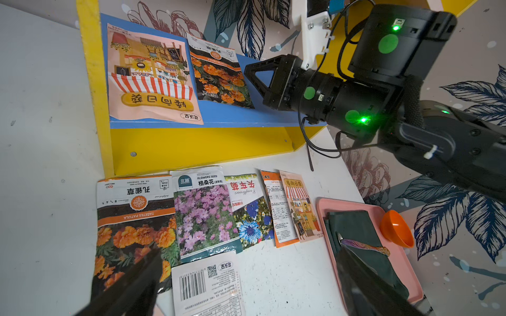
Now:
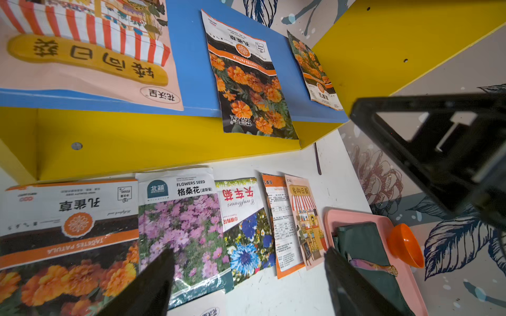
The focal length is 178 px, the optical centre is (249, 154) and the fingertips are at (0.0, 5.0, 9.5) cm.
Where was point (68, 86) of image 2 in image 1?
[149, 116]
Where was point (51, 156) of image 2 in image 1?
[120, 161]
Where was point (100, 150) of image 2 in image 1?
[147, 156]
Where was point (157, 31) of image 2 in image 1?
[184, 79]
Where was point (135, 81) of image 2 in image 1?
[177, 110]
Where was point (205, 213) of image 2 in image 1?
[218, 198]
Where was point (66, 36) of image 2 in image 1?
[143, 91]
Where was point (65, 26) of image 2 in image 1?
[142, 85]
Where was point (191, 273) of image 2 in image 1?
[211, 237]
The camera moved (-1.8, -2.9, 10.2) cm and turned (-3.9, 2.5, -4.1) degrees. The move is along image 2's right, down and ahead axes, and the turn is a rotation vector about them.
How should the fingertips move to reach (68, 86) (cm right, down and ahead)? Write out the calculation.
In image 1: (149, 116)
Lens distortion: small
With the camera's turn undone = (149, 116) rotated by (3.9, -2.5, 4.1) degrees = (140, 94)
Parallax in x = 140 - 68 = 72 px
Pixels from centre = 140 - 249 = -109 px
Depth = (focal length × move right - pixels from centre × move ahead) / parallax = (178 × (-1.8) - (-109) × 10.2) / 72 = (-320.4 - (-1111.8)) / 72 = 791.4 / 72 = 11.0 cm
Right of the camera ≈ -11.2 cm
Down from the camera ≈ -4.0 cm
From the fingertips = (right, down, depth) - fingertips = (-11.2, -4.0, 11.0) - (0.0, 5.0, 9.5) = (-11.2, -9.0, 1.5) cm
Is that point where the fingertips would close? no
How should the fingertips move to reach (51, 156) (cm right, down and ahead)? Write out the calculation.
In image 1: (120, 161)
Lens distortion: small
With the camera's turn undone = (120, 161) rotated by (3.9, -2.5, 4.1) degrees = (108, 139)
Parallax in x = 108 - 51 = 57 px
Pixels from centre = 108 - 249 = -141 px
Depth = (focal length × move right - pixels from centre × move ahead) / parallax = (178 × (-1.8) - (-141) × 10.2) / 57 = (-320.4 - (-1438.2)) / 57 = 1117.8 / 57 = 19.6 cm
Right of the camera = (x - centre x) × depth / focal length = (51 - 249) × 19.6 / 178 = -21.8 cm
Down from the camera = (y - centre y) × depth / focal length = (156 - 154) × 19.6 / 178 = 0.2 cm
From the fingertips = (right, down, depth) - fingertips = (-21.8, 0.2, 19.6) - (0.0, 5.0, 9.5) = (-21.8, -4.8, 10.1) cm
Is that point where the fingertips would close? no
